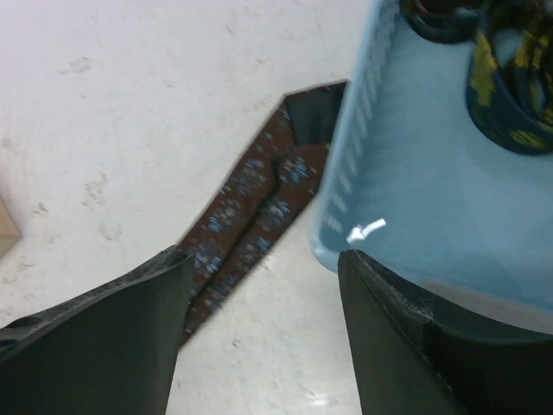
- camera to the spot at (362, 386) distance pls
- 11.4cm
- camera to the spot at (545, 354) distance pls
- 4.3cm
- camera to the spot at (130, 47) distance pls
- 38.7cm
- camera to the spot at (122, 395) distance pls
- 8.1cm
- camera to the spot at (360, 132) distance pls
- 28.1cm
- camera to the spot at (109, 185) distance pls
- 36.6cm
